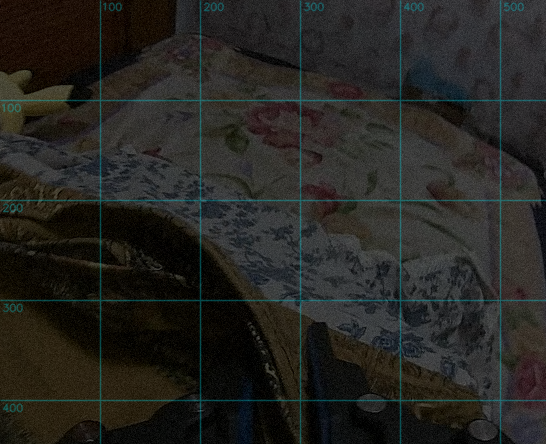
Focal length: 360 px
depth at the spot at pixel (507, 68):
137.3 cm
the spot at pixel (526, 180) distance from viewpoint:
100.6 cm
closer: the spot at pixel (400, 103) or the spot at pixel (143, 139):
the spot at pixel (143, 139)
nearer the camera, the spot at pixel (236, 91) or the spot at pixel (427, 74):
the spot at pixel (236, 91)
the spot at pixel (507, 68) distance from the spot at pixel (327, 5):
91.8 cm
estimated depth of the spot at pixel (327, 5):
160.9 cm
